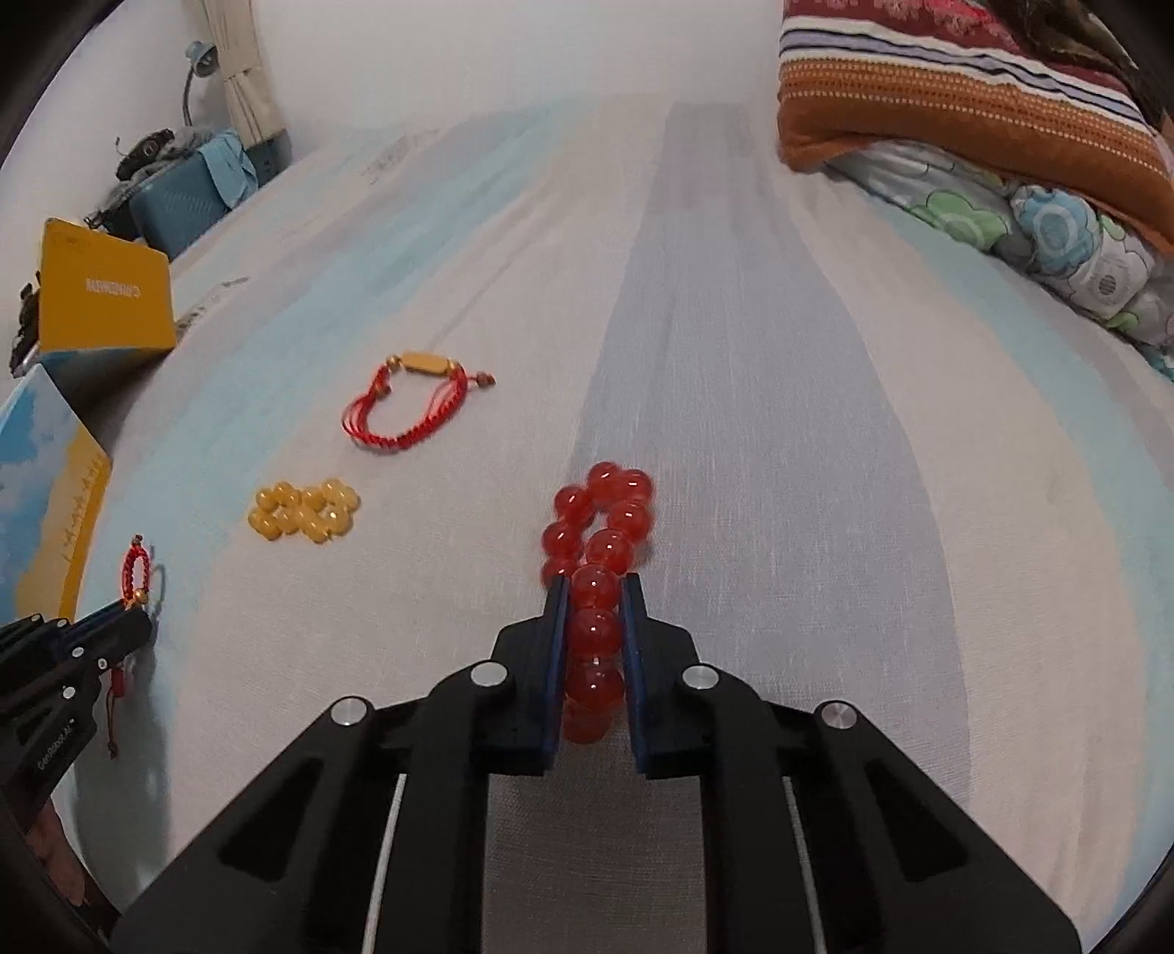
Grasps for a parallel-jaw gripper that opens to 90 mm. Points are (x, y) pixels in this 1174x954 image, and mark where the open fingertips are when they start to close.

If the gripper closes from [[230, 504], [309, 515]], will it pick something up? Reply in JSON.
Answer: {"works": false, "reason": "finger_hits_object"}

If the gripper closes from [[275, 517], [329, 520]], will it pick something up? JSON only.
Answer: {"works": false, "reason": "too_narrow"}

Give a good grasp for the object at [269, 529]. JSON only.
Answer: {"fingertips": [[242, 509], [381, 525]]}

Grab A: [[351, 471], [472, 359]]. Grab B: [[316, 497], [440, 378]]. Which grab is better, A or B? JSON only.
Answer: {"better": "A", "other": "finger_hits_object"}

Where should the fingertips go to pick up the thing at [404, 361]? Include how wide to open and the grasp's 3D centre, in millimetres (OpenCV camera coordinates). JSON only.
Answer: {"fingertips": [[338, 470], [455, 352]], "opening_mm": 88, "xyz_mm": [-95, -35, 199]}

